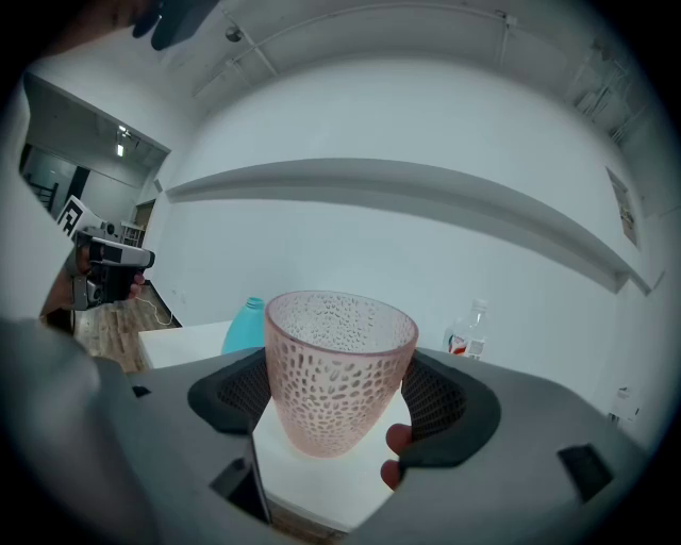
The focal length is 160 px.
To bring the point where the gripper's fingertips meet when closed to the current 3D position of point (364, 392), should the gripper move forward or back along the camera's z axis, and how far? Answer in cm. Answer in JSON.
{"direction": "back", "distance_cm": 5.1}

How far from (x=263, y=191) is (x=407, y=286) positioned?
1080 millimetres

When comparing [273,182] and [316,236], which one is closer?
[316,236]

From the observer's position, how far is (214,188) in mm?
1233

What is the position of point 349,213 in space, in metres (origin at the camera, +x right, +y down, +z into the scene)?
(0.060, -0.283, 0.775)

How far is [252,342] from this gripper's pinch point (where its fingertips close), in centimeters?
14.2

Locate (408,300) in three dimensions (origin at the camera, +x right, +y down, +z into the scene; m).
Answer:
(0.301, 0.133, 0.643)

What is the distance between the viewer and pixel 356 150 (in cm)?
63.3

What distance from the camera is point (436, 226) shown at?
25.18 inches

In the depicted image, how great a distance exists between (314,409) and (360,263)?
2.252 ft

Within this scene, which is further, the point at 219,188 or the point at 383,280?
the point at 219,188

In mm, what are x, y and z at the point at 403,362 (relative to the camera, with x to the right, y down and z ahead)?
(30, 42, 63)

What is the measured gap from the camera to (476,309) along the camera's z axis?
0.260m

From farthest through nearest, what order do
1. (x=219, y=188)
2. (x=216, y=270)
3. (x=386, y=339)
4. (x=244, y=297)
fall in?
1. (x=219, y=188)
2. (x=216, y=270)
3. (x=244, y=297)
4. (x=386, y=339)

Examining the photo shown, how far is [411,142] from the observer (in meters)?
0.561

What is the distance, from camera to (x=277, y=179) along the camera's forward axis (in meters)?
0.965

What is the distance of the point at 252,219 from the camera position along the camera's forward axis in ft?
3.228

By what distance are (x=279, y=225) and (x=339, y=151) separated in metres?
0.525

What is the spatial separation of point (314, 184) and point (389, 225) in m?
0.502

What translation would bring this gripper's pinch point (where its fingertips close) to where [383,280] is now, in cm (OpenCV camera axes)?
(20.9, -0.5, 57.9)

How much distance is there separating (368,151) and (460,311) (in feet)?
2.629

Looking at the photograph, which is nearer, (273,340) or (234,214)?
(273,340)

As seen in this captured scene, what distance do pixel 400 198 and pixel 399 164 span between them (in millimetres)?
165

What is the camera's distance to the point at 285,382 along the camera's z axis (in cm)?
6.1

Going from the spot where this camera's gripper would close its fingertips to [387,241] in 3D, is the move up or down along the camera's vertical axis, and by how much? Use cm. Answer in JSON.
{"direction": "up", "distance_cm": 18.3}

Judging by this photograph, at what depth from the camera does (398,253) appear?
0.680 m

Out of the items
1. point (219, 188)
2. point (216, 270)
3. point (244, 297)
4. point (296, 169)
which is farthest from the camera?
point (219, 188)
